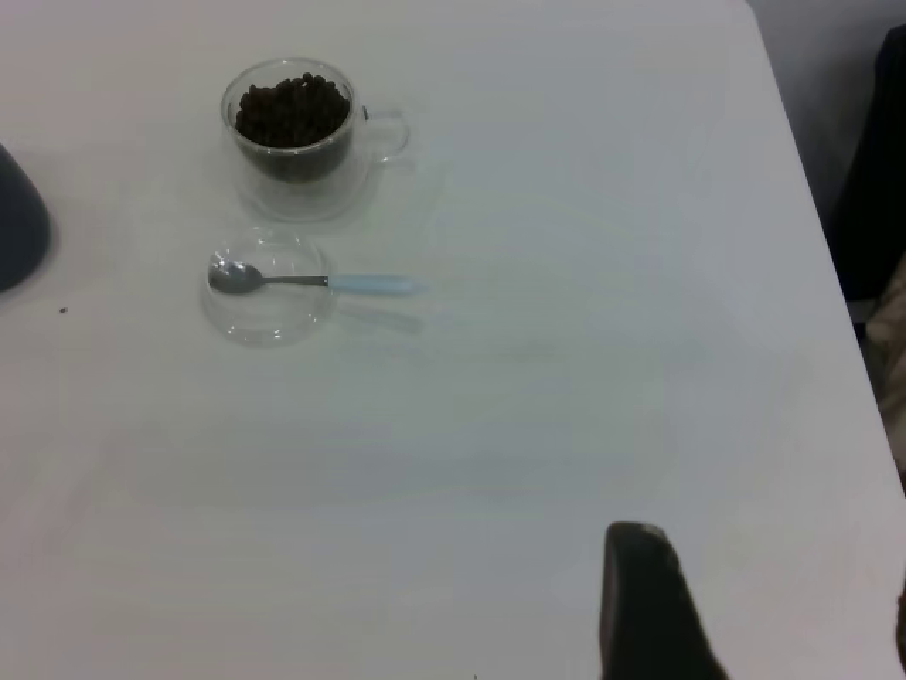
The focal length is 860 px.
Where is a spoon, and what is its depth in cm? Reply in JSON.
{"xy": [231, 276], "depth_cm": 56.8}
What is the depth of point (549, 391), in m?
0.529
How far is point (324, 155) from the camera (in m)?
0.556
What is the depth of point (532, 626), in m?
0.453
